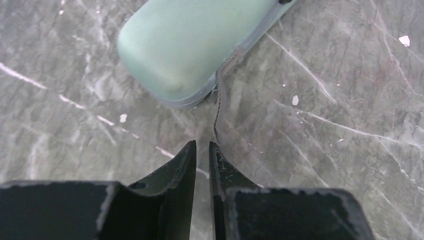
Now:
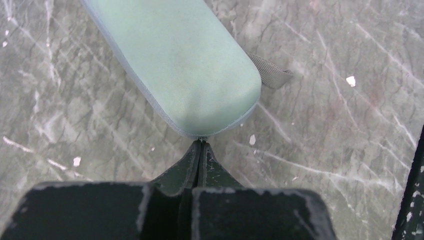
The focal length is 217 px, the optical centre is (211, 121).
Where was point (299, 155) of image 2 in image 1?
[345, 116]
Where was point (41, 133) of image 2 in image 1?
[91, 91]
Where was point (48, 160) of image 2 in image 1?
[98, 116]
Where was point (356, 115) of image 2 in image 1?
[411, 77]
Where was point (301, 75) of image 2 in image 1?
[347, 35]
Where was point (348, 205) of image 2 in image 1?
[401, 170]
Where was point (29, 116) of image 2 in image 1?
[82, 76]
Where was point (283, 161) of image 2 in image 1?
[327, 122]
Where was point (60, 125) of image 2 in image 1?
[108, 84]
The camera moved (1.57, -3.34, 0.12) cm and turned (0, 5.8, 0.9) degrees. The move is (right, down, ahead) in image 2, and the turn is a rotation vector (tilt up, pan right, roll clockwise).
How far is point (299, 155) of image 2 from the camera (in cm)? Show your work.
In image 1: (345, 116)
Lens distortion: small
Without the rotation = (345, 116) rotated by (0, -5.8, -0.9) degrees = (316, 114)
Disparity in y = 114 - 155 = -41 px
Pixels from centre = 114 - 121 = -7 px
Depth = (focal length * move down - pixels from centre * move ahead) / disparity = (217 * (-3.34) - (-7) * 0.12) / (-41) = (-724.78 - (-0.84)) / (-41) = -723.94 / (-41) = 17.7 cm
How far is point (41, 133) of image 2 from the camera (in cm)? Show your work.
In image 1: (91, 91)
Lens distortion: small
Without the rotation = (91, 91) rotated by (0, -5.8, -0.9) degrees = (60, 91)
Disparity in y = 91 - 133 = -42 px
Pixels from centre = 91 - 121 = -30 px
Depth = (focal length * move down - pixels from centre * move ahead) / disparity = (217 * (-3.34) - (-30) * 0.12) / (-42) = (-724.78 - (-3.6)) / (-42) = -721.18 / (-42) = 17.2 cm
